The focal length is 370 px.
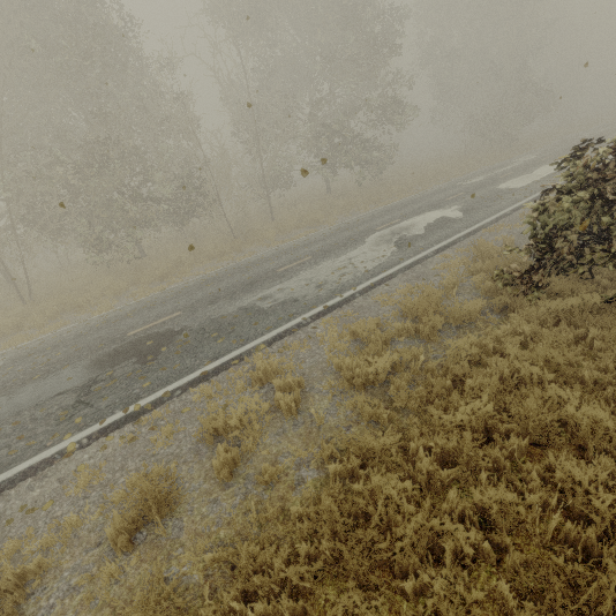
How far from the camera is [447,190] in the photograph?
1998 centimetres

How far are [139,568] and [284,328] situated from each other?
17.4 feet

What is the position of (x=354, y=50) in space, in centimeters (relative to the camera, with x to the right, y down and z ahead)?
(271, -1466, 2169)

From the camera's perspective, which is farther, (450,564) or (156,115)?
(156,115)

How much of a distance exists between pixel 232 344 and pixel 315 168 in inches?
837

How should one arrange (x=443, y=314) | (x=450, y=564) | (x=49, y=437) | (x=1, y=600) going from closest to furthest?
(x=450, y=564) → (x=1, y=600) → (x=49, y=437) → (x=443, y=314)

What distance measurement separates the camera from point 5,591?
13.0ft

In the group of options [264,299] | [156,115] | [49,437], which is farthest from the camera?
[156,115]

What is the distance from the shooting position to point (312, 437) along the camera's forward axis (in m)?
5.26

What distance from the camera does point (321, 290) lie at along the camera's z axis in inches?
398

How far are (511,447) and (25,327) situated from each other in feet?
51.3

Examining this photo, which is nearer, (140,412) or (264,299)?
(140,412)

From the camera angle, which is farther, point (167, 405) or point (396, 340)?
point (396, 340)

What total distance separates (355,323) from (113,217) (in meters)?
15.4

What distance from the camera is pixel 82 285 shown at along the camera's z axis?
1812 cm

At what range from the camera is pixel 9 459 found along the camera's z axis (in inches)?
238

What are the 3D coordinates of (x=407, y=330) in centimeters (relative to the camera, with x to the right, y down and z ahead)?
(200, 47, 729)

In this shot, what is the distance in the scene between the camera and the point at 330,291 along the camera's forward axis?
9.98m

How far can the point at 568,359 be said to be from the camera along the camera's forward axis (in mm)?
5107

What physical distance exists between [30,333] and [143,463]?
10.5m

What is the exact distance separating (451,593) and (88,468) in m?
5.07

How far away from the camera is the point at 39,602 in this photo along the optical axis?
3.85 metres

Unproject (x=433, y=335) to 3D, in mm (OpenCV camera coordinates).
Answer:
(2401, 536, 6984)
